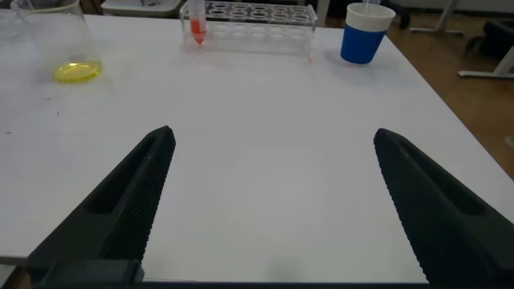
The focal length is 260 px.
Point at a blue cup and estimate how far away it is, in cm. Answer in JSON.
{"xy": [370, 17], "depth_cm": 41.2}
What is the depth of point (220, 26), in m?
0.521
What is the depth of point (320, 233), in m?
0.244
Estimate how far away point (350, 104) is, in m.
0.395
